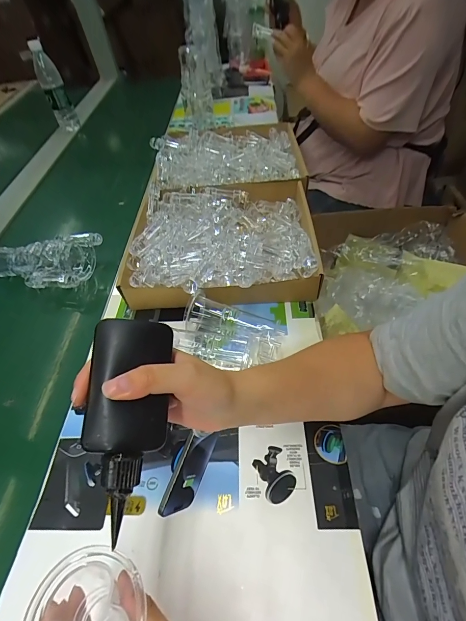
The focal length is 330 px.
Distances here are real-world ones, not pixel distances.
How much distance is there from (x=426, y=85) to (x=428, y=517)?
75.5cm

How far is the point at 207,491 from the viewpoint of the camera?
34.8 centimetres

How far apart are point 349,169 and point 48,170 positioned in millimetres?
963

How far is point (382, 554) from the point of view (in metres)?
0.414

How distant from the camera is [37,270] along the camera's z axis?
560mm

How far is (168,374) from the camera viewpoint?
0.225 meters

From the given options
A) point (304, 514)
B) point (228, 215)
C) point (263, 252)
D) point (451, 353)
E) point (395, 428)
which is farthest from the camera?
point (228, 215)

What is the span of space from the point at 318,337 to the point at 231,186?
1.169 ft

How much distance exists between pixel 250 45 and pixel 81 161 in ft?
2.856

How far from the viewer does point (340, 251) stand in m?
0.850

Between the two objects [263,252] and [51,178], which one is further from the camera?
[51,178]

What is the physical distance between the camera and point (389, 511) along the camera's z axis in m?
0.441

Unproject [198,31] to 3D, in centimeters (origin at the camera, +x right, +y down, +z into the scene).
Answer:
(-11.2, -90.9, 106.0)

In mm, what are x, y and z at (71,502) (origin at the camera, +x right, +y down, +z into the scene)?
(-175, 208, 353)

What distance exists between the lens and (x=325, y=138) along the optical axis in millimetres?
867

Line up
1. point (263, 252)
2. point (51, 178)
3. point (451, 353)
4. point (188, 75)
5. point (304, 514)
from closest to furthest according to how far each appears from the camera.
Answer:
point (451, 353) < point (304, 514) < point (263, 252) < point (188, 75) < point (51, 178)

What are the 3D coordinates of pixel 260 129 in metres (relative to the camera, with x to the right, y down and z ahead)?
(0.069, -0.458, 0.825)

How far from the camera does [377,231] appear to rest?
2.718 feet

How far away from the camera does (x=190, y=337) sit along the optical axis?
1.434 ft

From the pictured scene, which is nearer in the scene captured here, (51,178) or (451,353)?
(451,353)

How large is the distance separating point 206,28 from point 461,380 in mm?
1273

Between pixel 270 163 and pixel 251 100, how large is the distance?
573 millimetres
